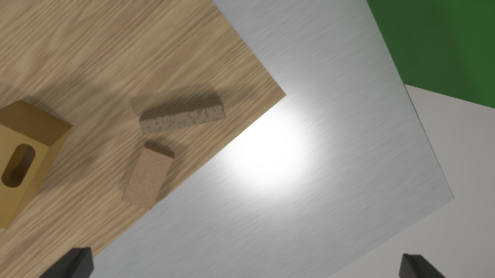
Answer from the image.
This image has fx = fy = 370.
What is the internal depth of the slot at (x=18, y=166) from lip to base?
0.022m
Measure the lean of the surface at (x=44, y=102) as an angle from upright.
90 deg
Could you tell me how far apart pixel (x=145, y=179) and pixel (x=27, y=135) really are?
0.107m
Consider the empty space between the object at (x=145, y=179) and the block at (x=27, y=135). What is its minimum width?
0.065m
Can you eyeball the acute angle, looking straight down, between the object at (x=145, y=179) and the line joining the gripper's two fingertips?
65 deg
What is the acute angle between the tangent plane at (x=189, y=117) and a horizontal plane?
0 deg
